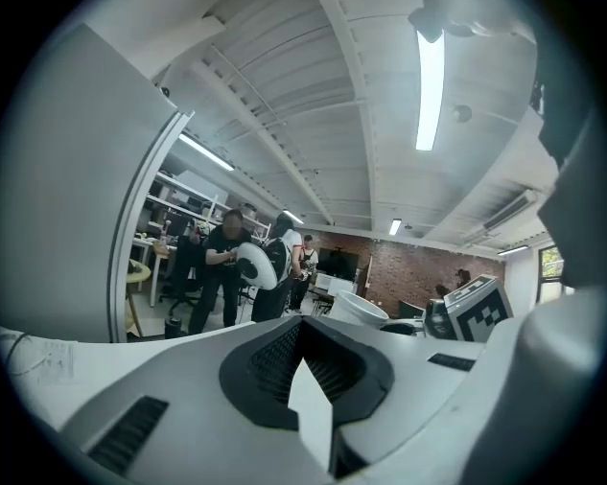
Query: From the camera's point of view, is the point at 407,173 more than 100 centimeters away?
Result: Yes
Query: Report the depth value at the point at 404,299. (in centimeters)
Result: Approximately 388 centimeters
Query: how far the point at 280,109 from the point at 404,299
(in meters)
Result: Approximately 5.51 meters
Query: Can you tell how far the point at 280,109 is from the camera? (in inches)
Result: Approximately 59 inches
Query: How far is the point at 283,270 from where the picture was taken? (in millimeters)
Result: Approximately 1238 millimeters
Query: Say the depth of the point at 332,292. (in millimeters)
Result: Approximately 1983 millimeters
